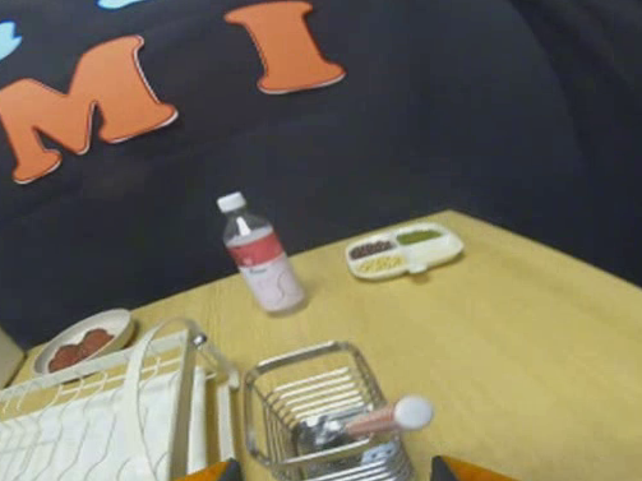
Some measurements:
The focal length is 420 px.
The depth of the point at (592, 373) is 256 millimeters.
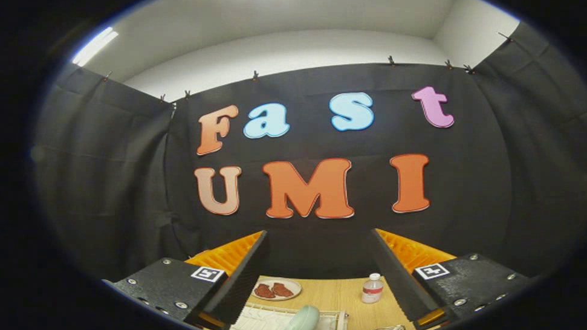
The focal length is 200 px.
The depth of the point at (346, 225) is 709 millimeters.
